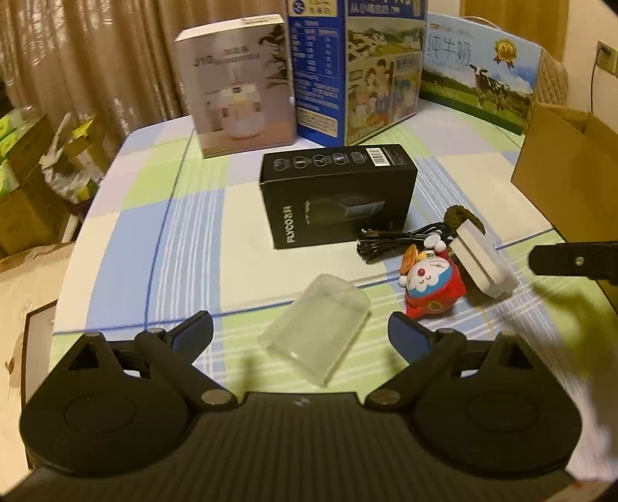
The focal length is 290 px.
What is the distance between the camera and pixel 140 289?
0.245m

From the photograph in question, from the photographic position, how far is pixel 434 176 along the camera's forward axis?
0.335 meters

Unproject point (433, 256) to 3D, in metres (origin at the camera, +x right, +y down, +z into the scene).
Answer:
(0.104, 0.009, 0.210)

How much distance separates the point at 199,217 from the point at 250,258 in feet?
0.292

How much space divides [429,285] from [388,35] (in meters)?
0.325

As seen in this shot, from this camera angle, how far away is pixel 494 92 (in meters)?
0.409

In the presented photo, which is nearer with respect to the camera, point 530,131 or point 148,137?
point 530,131

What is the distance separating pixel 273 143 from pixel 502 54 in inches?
18.25

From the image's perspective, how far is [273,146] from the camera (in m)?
0.391

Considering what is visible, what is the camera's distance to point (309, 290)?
0.737 ft

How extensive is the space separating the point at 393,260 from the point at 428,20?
0.500 m

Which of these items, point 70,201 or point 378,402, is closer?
point 378,402

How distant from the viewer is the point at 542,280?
22.0cm

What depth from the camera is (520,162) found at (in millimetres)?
298

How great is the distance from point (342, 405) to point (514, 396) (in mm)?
44

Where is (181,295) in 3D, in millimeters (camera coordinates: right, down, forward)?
(-107, 45, 240)

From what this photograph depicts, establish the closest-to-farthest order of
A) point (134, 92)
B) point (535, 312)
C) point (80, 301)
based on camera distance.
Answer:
point (535, 312) → point (80, 301) → point (134, 92)

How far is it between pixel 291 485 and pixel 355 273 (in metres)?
0.217

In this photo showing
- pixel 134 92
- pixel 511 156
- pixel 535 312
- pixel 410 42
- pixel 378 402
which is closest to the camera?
pixel 378 402

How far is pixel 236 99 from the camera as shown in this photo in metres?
0.328

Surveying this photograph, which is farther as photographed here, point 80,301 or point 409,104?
point 409,104

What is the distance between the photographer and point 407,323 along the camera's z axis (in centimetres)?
11.7

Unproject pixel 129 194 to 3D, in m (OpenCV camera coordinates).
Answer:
(-0.238, -0.072, 0.346)
